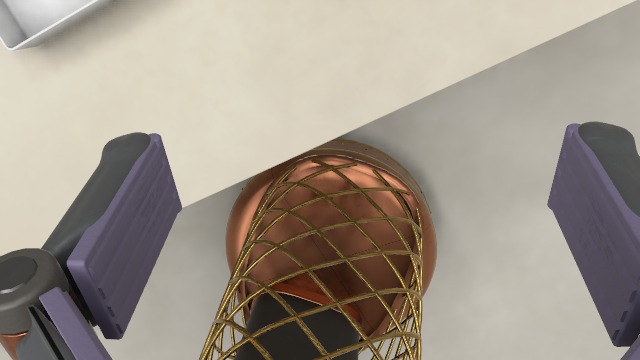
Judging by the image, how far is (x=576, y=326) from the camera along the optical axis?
5.232ft

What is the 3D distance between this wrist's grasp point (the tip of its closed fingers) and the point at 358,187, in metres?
1.057

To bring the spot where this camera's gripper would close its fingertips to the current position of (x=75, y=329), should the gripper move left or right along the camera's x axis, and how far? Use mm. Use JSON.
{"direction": "left", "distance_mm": 49}

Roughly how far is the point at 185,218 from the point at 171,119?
0.978 meters

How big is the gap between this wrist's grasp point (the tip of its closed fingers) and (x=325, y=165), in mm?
1105

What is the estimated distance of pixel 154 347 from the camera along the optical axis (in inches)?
69.60

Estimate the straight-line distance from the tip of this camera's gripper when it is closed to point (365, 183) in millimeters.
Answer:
1163

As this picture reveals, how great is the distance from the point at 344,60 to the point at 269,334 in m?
0.785

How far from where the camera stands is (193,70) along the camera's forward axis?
2.089 ft

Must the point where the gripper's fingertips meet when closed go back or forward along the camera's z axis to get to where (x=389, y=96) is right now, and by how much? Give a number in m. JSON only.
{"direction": "forward", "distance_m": 0.489}

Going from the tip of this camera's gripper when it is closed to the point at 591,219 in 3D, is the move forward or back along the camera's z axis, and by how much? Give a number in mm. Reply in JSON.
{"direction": "back", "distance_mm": 25}

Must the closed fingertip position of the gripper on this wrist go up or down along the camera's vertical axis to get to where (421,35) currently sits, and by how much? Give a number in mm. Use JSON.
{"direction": "up", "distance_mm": 158}

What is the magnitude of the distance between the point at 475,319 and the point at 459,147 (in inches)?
21.50

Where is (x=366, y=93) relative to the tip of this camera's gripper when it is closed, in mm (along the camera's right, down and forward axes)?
(45, -98, 491)

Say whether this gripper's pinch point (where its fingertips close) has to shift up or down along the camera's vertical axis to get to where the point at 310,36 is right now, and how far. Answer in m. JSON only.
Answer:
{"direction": "up", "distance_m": 0.160}

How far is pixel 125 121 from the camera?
0.667m

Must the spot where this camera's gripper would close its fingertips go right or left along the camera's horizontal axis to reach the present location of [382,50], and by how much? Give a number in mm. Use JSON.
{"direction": "right", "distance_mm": 61}

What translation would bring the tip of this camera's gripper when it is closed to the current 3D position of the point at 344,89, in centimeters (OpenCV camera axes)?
(1.9, -10.3, 49.2)

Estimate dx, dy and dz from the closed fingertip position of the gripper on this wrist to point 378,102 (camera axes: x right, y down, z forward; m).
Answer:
(0.059, -0.088, 0.493)

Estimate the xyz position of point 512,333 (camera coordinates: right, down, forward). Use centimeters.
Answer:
(58.3, 46.5, 162.3)
